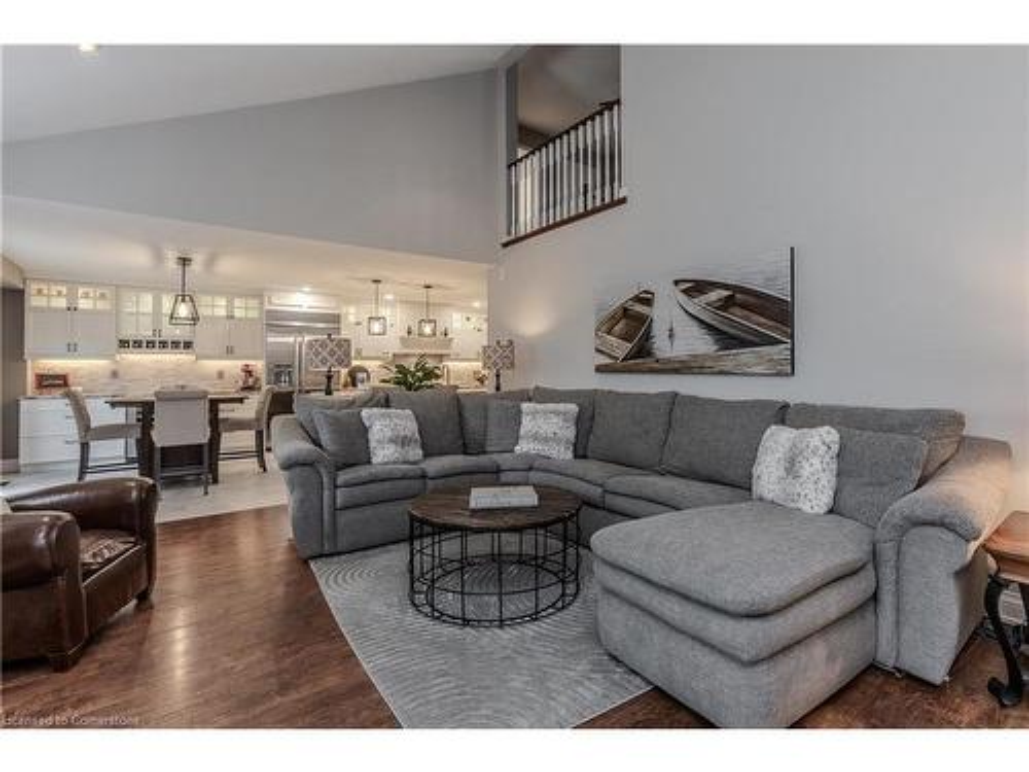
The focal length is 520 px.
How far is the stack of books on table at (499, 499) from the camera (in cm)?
261.7
